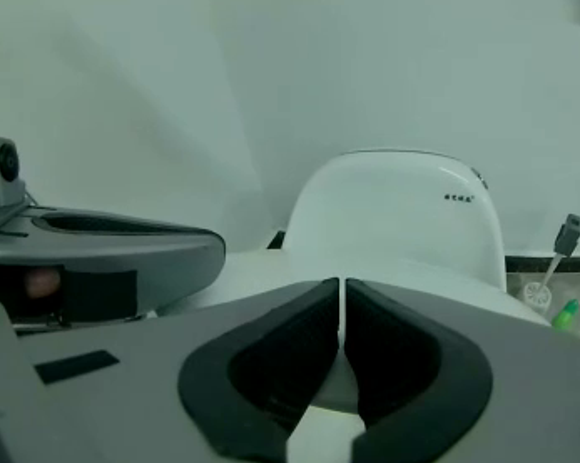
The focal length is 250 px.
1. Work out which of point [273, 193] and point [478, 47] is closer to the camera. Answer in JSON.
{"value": "point [478, 47]"}
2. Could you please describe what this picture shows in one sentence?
A black and grey gripper is held in front of a white toilet with its lid raised, in a corner between pale walls, with part of another grey device at the left and a few small items at the right edge.
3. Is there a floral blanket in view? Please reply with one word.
No
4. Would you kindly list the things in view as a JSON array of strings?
["black and grey gripper", "white toilet", "grey device at the left", "pale walls", "small white holder with a stick-like item", "bright green object"]
